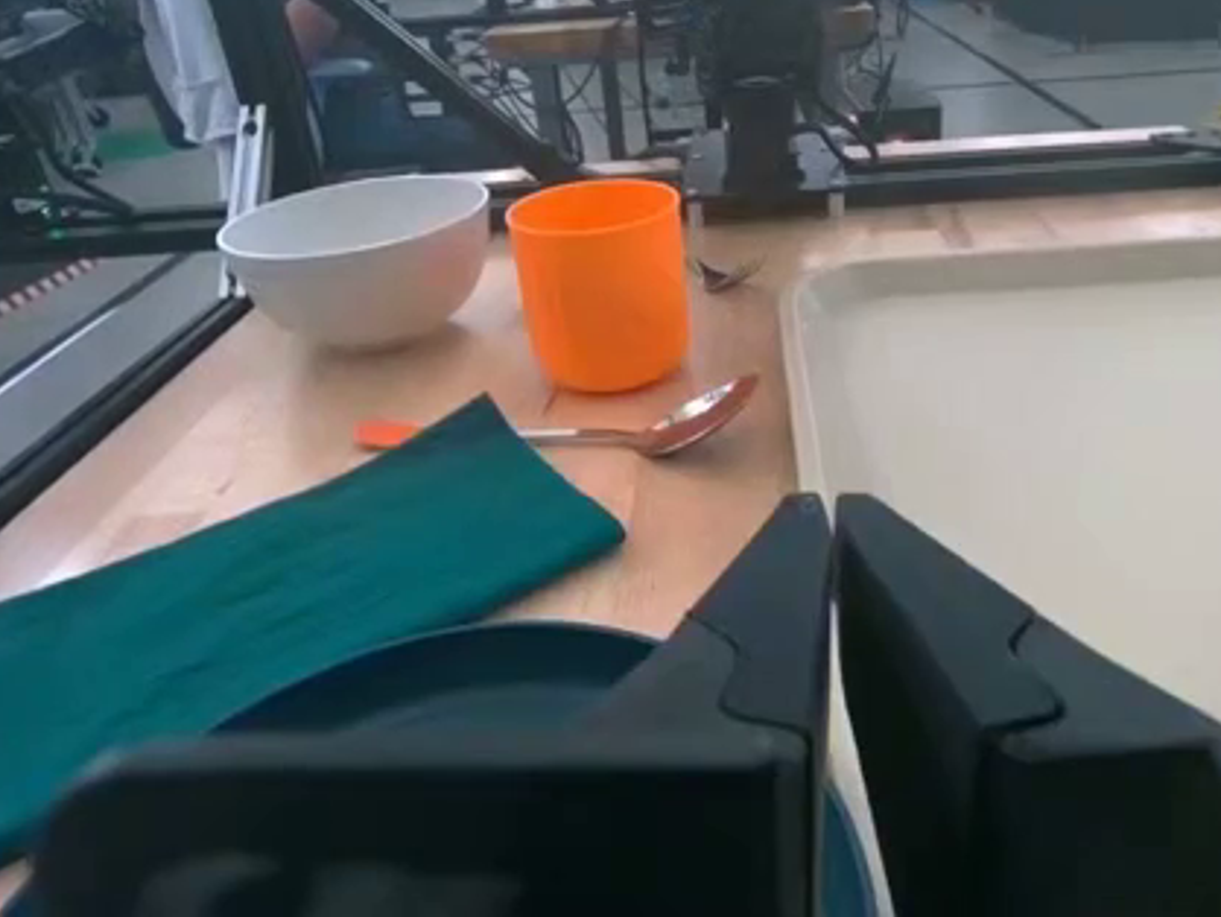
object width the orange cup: 3.2 in
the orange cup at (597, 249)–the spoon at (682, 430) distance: 3.7 in
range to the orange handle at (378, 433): 18.1 in
